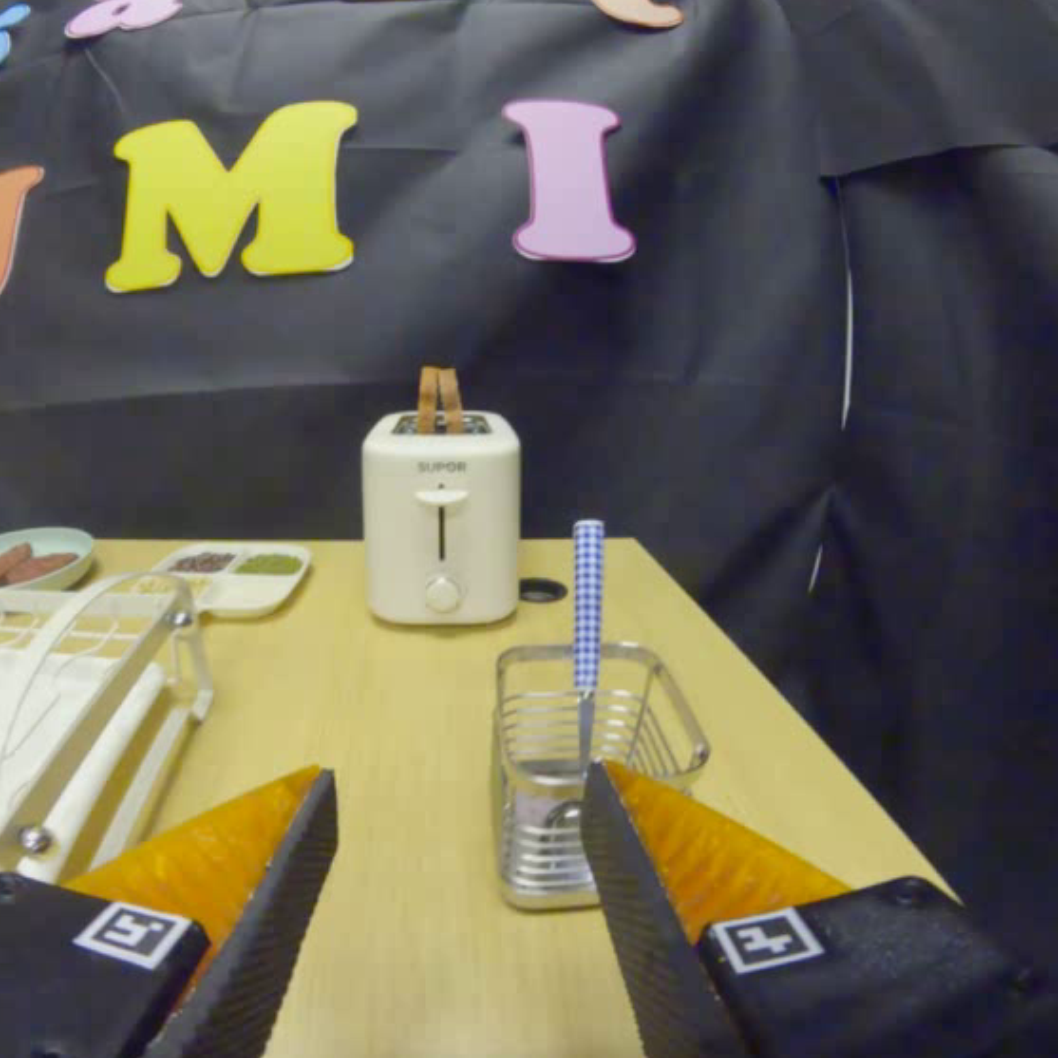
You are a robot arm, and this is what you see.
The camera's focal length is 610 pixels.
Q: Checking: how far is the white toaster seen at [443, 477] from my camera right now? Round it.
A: The camera is 44 centimetres from the white toaster seen at [443, 477].
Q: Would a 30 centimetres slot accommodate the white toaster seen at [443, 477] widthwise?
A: yes
